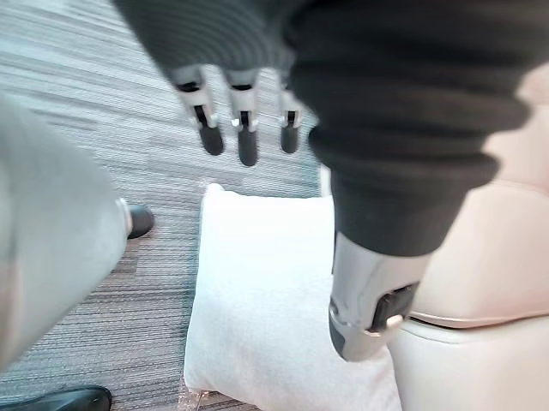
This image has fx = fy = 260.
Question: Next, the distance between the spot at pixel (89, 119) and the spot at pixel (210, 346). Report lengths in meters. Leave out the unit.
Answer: 0.509

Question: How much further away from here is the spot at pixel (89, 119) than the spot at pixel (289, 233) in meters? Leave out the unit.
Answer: 0.146

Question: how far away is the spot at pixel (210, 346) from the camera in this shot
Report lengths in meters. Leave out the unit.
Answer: 0.404

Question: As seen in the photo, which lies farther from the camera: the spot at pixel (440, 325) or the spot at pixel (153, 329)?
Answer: spot at pixel (153, 329)

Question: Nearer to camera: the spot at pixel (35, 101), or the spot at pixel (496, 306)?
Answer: spot at pixel (496, 306)

